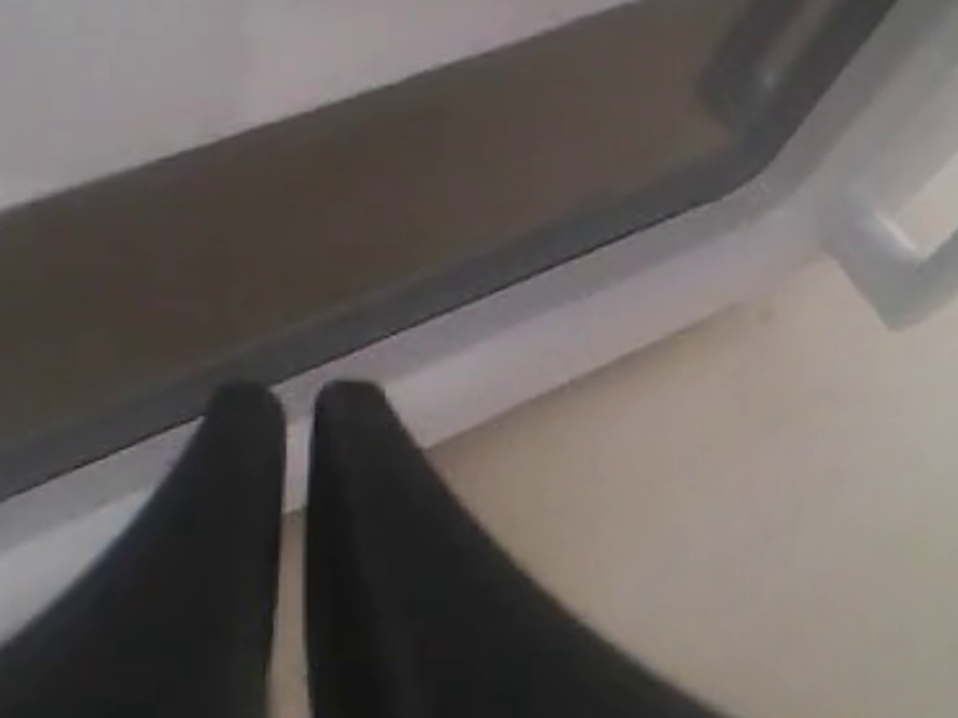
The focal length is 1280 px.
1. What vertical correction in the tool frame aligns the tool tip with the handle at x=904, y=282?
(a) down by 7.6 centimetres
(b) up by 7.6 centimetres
(a)
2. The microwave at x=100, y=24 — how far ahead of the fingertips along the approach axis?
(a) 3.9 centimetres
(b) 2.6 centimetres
(a)
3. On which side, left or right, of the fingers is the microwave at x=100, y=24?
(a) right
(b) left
(b)
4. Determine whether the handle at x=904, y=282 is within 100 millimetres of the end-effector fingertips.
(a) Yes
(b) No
(b)
